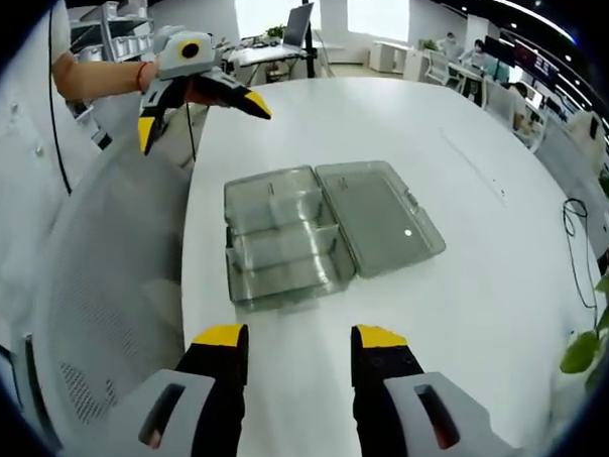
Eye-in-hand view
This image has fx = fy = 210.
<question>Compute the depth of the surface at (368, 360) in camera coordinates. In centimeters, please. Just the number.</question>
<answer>7.1</answer>
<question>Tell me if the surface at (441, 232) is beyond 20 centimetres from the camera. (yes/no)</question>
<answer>yes</answer>
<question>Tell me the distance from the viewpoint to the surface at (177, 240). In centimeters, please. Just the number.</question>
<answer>28.2</answer>
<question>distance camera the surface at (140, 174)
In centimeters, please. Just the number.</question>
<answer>24.8</answer>
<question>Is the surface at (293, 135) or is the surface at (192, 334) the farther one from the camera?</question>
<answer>surface at (293, 135)</answer>
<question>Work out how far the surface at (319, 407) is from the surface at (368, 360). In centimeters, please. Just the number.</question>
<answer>13.4</answer>
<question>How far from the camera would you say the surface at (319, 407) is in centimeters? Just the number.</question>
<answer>14.5</answer>
